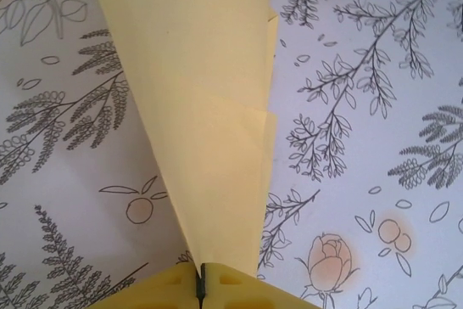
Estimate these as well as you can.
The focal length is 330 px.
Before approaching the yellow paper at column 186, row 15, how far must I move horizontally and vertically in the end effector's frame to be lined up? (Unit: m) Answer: 0.005 m left, 0.066 m up
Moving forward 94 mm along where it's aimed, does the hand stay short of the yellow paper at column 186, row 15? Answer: No
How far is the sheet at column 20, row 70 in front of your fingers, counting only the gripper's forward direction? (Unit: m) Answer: Roughly 0.039 m
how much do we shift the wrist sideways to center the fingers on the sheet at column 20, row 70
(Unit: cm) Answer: 5.9 cm left
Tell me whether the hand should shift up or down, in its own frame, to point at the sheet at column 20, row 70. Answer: Up
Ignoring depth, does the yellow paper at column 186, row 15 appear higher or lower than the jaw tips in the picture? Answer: Higher
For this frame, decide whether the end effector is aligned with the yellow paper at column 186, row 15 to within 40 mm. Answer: No
